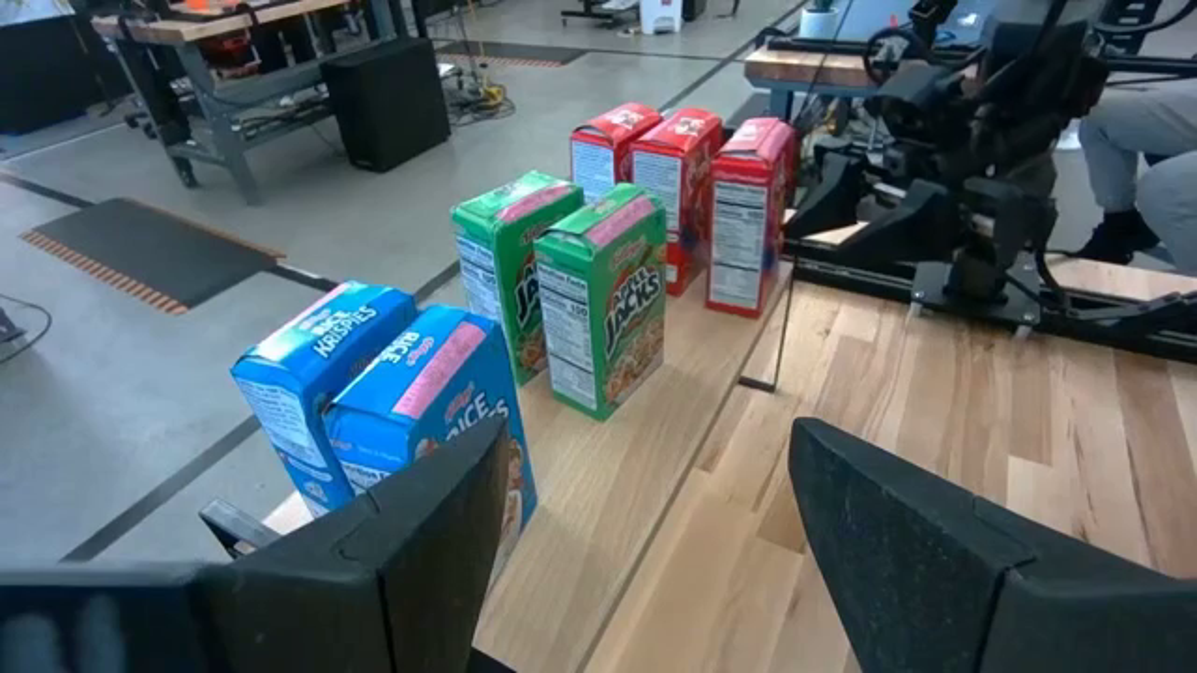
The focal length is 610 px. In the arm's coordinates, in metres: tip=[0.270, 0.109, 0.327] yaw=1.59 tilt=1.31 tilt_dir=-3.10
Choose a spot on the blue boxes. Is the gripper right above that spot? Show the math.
Blue boxes: at (391, 421)
Going straight down, the gripper lands: below the picture
Offset right in the picture ≈ -0.090 m
Offset up in the picture ≈ 0.081 m
Picture right, in the arm's axes = (cos(yaw), sin(yaw)) = (cos(1.59), sin(1.59)) = (-0.019, 1.000)
Picture up, in the arm's axes = (-sin(yaw), cos(yaw)) = (-1.000, -0.019)
Move = offset right × picture right + offset up × picture up = -0.090 × (-0.019, 1.000) + 0.081 × (-1.000, -0.019) = (-0.079, -0.092) m
Target = tip + move = (0.270, 0.109) + (-0.079, -0.092) = (0.191, 0.017) m
Length of the move = √((-0.079)² + (-0.092)²) = 0.121 m
Lined up (within 0.02 m)? 0.121 ≥ 0.02, so no
